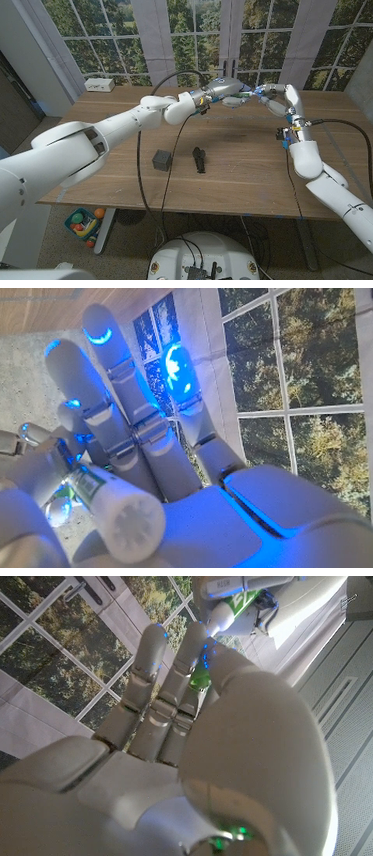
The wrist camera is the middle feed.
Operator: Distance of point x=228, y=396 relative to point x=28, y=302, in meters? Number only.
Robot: 0.465
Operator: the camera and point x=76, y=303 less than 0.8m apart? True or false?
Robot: True.
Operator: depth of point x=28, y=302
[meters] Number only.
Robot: 0.444
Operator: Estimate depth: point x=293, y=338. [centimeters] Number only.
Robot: 45.5
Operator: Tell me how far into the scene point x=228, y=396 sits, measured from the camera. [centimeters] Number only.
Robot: 59.6
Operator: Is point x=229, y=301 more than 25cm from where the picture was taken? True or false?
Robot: True.
